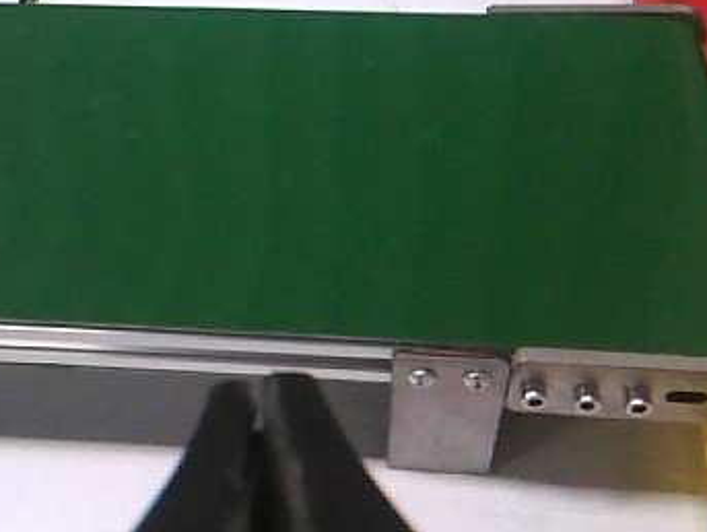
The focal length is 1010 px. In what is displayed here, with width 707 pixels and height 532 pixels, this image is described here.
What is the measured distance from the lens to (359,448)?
34.7 cm

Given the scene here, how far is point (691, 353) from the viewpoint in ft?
0.954

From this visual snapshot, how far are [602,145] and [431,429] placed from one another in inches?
4.29

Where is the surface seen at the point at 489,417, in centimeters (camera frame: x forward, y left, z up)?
(31.3, -4.0, -4.5)

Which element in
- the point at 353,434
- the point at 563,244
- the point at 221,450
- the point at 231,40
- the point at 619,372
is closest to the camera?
the point at 221,450

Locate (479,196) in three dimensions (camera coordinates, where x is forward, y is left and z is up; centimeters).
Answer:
(32.6, -4.0, 2.2)

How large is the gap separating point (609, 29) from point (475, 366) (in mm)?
152

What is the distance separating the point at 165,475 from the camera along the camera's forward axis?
34.5cm

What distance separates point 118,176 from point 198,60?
0.199ft

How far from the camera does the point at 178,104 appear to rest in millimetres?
351

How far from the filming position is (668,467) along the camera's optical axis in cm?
34.9

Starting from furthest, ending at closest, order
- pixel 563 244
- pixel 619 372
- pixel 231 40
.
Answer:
1. pixel 231 40
2. pixel 563 244
3. pixel 619 372

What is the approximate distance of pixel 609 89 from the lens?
1.166 feet

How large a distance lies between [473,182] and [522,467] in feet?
0.316

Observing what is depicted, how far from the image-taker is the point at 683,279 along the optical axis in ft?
1.006

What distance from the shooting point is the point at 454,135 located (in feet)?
1.124

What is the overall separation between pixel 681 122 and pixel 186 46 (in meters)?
0.176

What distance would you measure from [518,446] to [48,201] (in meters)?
0.177

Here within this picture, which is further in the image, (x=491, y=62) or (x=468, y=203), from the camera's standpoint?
(x=491, y=62)

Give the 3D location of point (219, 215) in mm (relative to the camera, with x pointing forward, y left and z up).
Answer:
(321, 43, 16)

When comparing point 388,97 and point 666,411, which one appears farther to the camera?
point 388,97

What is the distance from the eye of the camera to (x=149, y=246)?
12.30 inches

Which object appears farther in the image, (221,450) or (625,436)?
(625,436)
